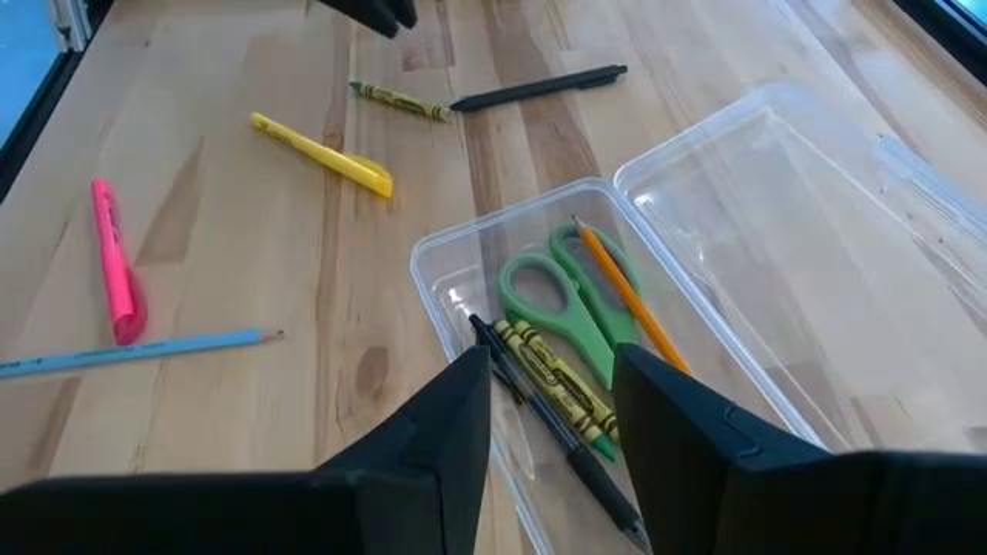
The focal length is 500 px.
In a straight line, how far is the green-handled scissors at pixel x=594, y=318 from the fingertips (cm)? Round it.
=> The green-handled scissors at pixel x=594, y=318 is located 17cm from the end effector's fingertips.
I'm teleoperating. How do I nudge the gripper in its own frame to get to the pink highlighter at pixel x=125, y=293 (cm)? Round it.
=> Measured from the fingertips in the gripper's frame, the pink highlighter at pixel x=125, y=293 lies 23cm to the left, 5cm down and 17cm forward.
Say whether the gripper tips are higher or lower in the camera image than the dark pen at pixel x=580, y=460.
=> In the camera image, the gripper tips appear higher than the dark pen at pixel x=580, y=460.
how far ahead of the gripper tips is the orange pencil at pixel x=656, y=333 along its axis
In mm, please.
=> The remaining forward travel before the fingers are even with the orange pencil at pixel x=656, y=333 is 148mm.
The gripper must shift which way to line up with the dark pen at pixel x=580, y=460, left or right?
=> The dark pen at pixel x=580, y=460 is positioned to the gripper's right.
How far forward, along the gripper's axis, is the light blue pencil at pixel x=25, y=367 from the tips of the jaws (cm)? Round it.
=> Depth-wise, along the approach, the light blue pencil at pixel x=25, y=367 lies in front of the fingers by 14cm.
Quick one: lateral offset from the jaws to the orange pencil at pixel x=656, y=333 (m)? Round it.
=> I need to move sideways to line up with the orange pencil at pixel x=656, y=333, and the move is 0.07m to the right.
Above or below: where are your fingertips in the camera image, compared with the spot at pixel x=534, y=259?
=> The fingertips appear below the spot at pixel x=534, y=259 in the camera image.
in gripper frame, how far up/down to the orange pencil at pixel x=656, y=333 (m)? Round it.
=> The gripper's vertical error to the orange pencil at pixel x=656, y=333, expressed in its own frame, is 0.07m down.
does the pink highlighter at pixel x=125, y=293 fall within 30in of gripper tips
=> Yes.
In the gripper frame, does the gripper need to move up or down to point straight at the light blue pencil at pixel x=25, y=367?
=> In gripper coordinates, pointing straight at the light blue pencil at pixel x=25, y=367 requires the gripper to move down.
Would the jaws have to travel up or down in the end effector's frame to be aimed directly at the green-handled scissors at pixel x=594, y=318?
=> In the gripper frame, the vertical direction toward the green-handled scissors at pixel x=594, y=318 is down.
